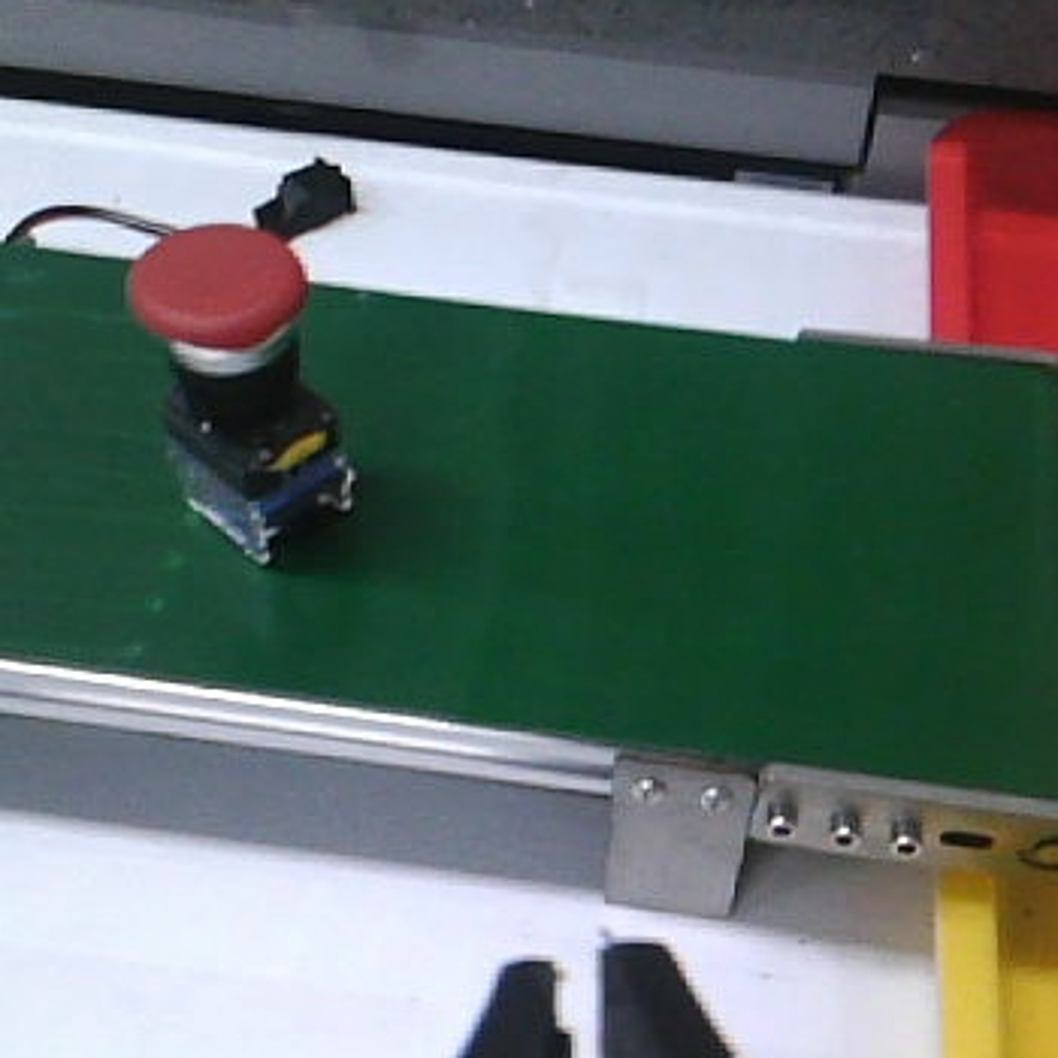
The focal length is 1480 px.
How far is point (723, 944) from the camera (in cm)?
38.7
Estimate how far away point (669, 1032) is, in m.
0.10
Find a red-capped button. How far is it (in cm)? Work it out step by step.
Location: (222, 285)
Edges: (128, 287), (306, 287)
Size in pixels = 306 - 128 = 178 px
Real size ~ 3.7 cm
Depth = focal length * real size / size in pixels = 1480 * 3.7 / 178 = 30.8 cm
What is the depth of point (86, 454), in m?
0.39
